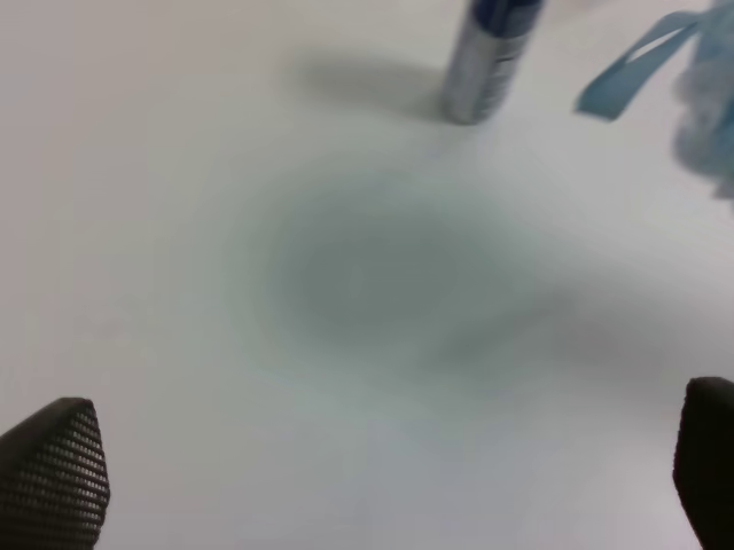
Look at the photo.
**Where's the cylindrical silver spray bottle at column 482, row 69 relative to the claw, left or right?**
right

**Report the distance the cylindrical silver spray bottle at column 482, row 69 lies ahead of the fingertips along the gripper's heading.**
approximately 414 mm

**Give the vertical distance between the gripper's pointing direction and the cylindrical silver spray bottle at column 482, row 69 in the hand-mounted camera view.**
up: 9 mm

